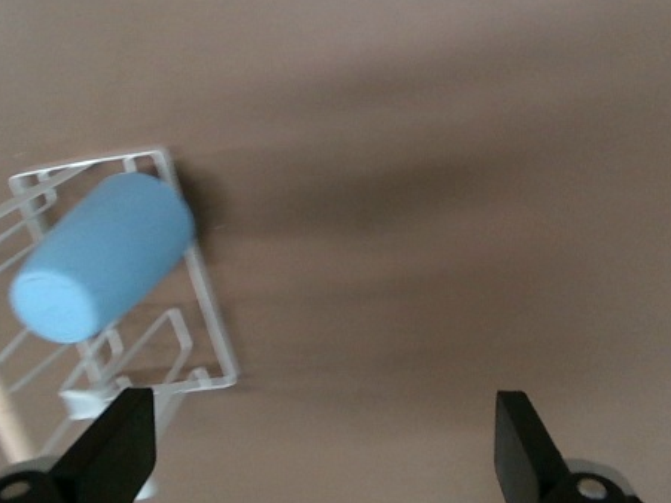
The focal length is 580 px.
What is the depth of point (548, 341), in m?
0.486
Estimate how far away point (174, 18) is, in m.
0.421
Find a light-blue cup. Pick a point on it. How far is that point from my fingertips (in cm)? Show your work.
Where the fingertips would meet: at (328, 400), depth ≈ 16.4 cm
Light-blue cup: at (124, 238), depth ≈ 36.9 cm
Forward = object depth − fingertip depth = 36.9 − 16.4 = 20.5 cm
Right of the fingertips ≈ -14.4 cm
Down from the fingertips ≈ -2.6 cm
Total distance = √(forward² + right² + down²) = √(20.5² + (-14.4)² + (-2.6)²) = 25.2 cm
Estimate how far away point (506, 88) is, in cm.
41.6
